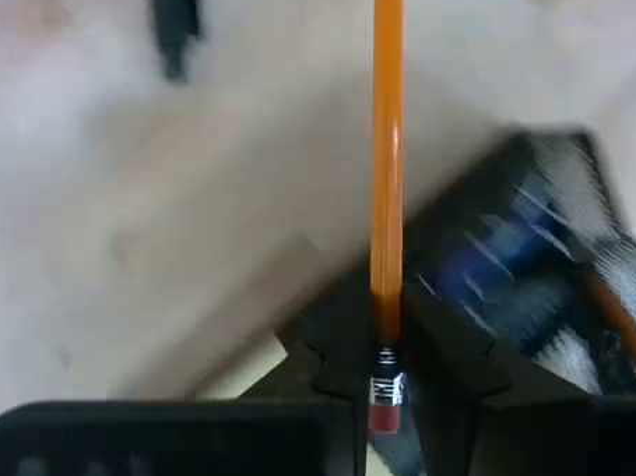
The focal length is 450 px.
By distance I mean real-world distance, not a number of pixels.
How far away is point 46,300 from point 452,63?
0.153 metres

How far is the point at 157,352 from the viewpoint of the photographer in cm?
14.8

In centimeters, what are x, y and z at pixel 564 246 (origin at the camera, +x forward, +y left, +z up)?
(16.8, -9.4, -0.3)

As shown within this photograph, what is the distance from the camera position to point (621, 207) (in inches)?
8.23

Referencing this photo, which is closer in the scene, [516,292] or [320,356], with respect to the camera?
[320,356]

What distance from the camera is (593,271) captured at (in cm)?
16.6

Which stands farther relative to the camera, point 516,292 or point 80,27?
point 516,292

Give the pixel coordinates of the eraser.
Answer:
[385, 412]

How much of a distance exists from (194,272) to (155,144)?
0.041 metres

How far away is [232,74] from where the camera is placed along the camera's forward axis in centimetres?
13.9

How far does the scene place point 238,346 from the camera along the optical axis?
0.157 metres

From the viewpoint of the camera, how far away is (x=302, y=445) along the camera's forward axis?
0.036 meters

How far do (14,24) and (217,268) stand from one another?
8.3 centimetres

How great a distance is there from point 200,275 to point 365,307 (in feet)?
0.239

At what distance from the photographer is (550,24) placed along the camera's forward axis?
174mm

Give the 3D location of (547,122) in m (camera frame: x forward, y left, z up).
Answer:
(0.183, -0.096, 0.049)

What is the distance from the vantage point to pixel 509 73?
0.172 m

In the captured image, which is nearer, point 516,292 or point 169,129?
point 169,129
